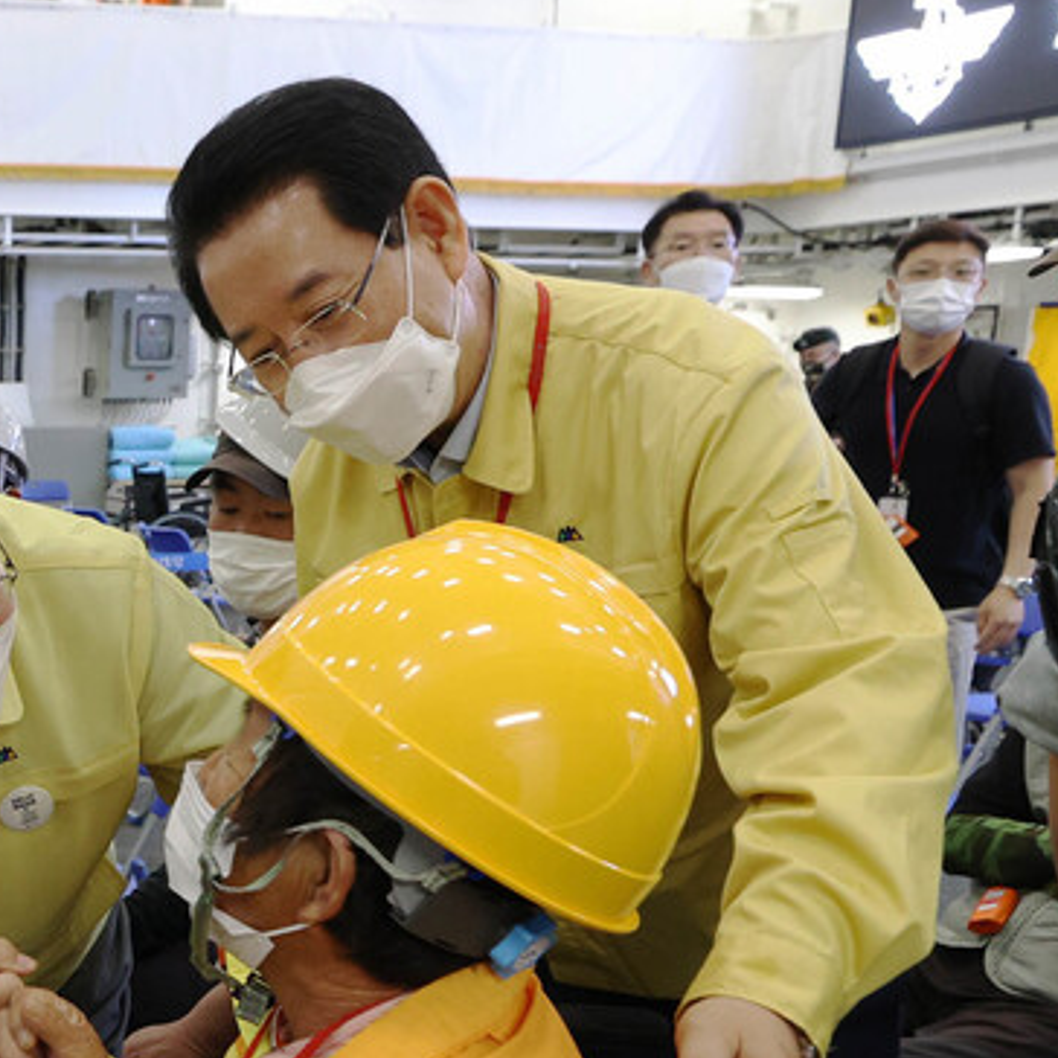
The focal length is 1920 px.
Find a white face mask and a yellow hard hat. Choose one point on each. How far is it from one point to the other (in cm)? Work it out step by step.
White face mask: pixel (382, 385), depth ≈ 125.9 cm
Yellow hard hat: pixel (495, 710), depth ≈ 101.2 cm
Gap in the image plane ≈ 21.5 cm
Depth gap = 125.9 − 101.2 = 24.7 cm
Distance = √(gap in the image plane² + depth gap²) = √(21.5² + 24.7²) = 32.7 cm
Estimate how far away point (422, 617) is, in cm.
103.9
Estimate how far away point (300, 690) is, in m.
1.056
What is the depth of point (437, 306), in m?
1.269
